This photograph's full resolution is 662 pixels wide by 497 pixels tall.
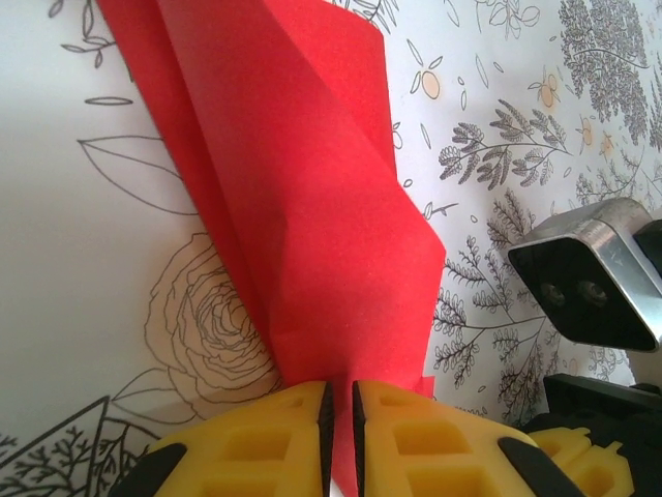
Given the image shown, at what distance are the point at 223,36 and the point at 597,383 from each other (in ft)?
0.543

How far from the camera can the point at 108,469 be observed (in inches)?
2.79

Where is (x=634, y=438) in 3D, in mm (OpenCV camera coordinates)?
(84, 53, 111)

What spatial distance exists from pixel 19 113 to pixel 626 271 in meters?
0.142

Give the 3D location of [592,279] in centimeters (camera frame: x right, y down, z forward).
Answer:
(7.5, 0.9, 11.7)

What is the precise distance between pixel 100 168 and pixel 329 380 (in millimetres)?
64

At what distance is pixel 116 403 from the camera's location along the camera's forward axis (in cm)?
7.2

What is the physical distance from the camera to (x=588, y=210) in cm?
12.5

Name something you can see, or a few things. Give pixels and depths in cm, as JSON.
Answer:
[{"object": "red sheet", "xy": [311, 198], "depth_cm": 8.7}]

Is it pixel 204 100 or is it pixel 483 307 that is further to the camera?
pixel 483 307

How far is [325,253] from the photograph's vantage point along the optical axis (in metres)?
0.088

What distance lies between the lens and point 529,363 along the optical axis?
0.540 ft

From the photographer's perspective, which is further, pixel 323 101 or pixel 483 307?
pixel 483 307

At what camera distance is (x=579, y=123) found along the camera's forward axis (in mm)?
213

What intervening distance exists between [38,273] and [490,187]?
0.142m

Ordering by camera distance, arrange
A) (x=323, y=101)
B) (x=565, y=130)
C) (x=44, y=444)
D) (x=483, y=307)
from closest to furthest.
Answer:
(x=44, y=444), (x=323, y=101), (x=483, y=307), (x=565, y=130)

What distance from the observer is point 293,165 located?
0.085 meters

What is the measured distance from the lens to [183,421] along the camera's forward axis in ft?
0.260
